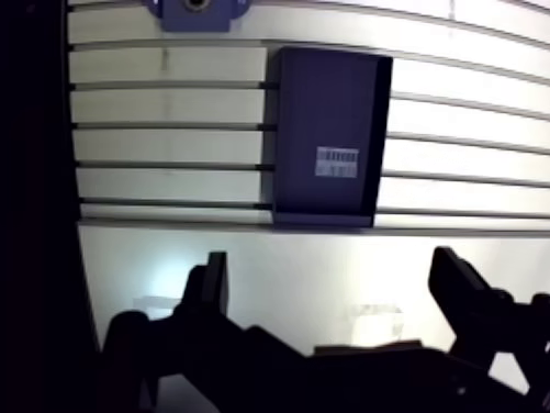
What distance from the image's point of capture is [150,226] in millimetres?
522

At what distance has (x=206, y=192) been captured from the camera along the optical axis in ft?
1.70

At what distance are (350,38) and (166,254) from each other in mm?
353

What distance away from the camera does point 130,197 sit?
0.52 m

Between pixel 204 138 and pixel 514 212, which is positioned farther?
pixel 514 212

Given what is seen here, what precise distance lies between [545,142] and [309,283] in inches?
15.73

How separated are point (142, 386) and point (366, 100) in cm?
44.5

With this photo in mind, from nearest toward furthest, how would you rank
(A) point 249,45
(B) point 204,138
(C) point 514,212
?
1. (A) point 249,45
2. (B) point 204,138
3. (C) point 514,212

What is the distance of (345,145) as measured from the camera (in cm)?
49.8

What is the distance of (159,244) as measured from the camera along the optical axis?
1.737ft

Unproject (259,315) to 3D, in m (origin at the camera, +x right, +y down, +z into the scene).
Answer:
(-0.021, 0.152, 0.573)

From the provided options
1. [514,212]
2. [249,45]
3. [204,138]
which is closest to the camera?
[249,45]

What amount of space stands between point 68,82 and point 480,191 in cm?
56.2

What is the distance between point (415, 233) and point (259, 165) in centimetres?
22.7

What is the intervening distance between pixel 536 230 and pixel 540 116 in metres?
0.17

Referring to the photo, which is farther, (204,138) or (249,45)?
(204,138)

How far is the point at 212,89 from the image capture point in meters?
0.47

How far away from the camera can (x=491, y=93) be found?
0.49 meters

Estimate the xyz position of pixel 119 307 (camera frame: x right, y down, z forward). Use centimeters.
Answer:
(-22.2, 14.4, 56.2)

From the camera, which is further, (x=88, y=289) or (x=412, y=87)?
(x=88, y=289)

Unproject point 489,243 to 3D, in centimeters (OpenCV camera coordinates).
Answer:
(31.0, 5.2, 55.2)

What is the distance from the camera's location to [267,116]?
0.49m

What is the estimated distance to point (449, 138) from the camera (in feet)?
1.68
